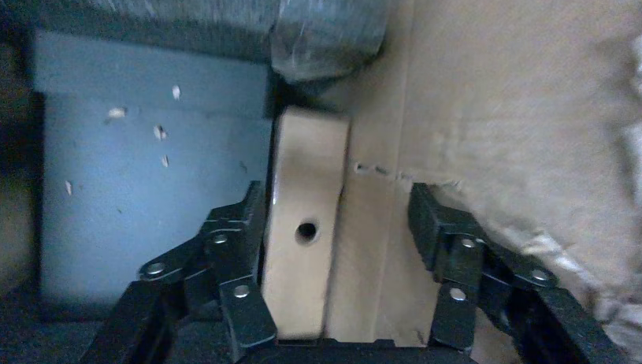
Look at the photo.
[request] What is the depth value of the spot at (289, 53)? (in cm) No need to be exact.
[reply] About 21 cm.
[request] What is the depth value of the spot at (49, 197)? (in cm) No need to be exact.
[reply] About 25 cm.
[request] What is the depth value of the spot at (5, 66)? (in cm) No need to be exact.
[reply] About 22 cm.
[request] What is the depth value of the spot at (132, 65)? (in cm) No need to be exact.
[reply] About 24 cm.
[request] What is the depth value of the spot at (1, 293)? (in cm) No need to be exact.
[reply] About 25 cm.
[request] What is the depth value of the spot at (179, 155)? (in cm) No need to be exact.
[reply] About 27 cm.
